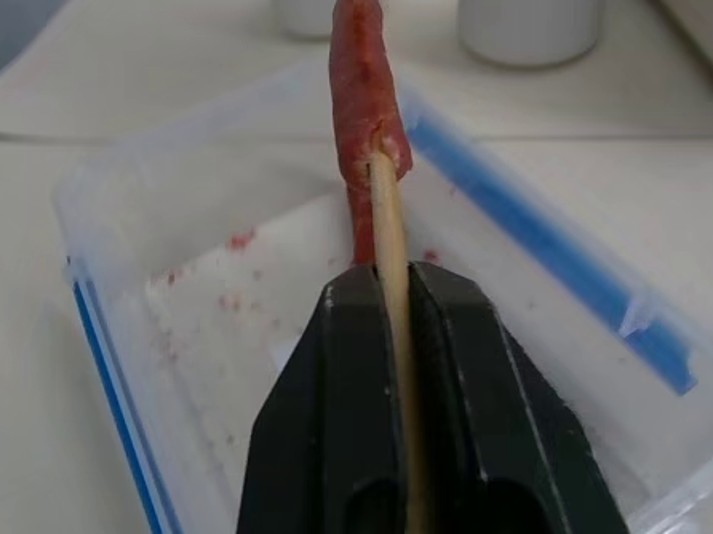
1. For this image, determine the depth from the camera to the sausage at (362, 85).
141mm
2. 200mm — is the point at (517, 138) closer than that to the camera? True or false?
false
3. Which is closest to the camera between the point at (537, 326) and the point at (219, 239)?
the point at (537, 326)
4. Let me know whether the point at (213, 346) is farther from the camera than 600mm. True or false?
false
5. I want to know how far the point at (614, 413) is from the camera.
221mm
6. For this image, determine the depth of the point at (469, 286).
80mm
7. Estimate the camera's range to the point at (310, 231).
299mm
